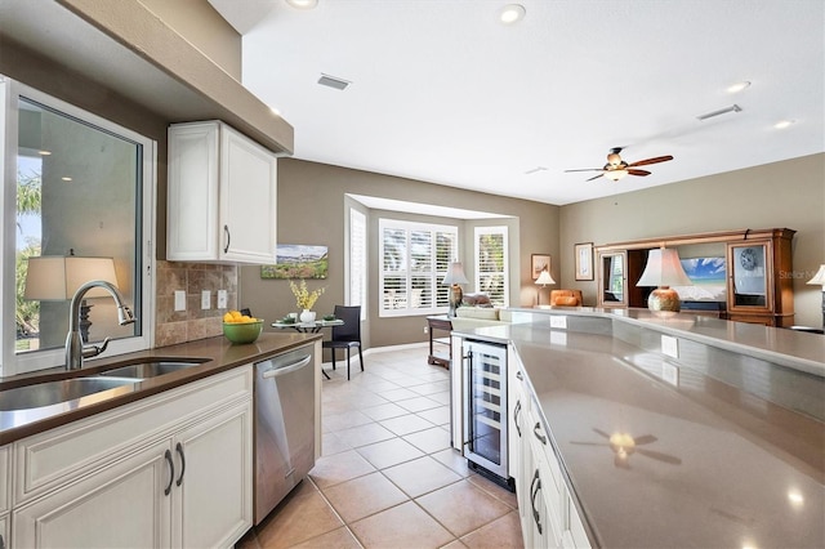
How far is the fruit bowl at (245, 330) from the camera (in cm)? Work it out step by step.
Edges: (223, 332), (262, 328)
Actual size: about 22.4 cm
Size in pixels = sqrt((262 - 223)^2 + (332 - 328)^2) = 39 px
Focal length: about 380 px
Distance = focal length * actual size / size in pixels = 380 * 22.4 / 39 = 218.3 cm
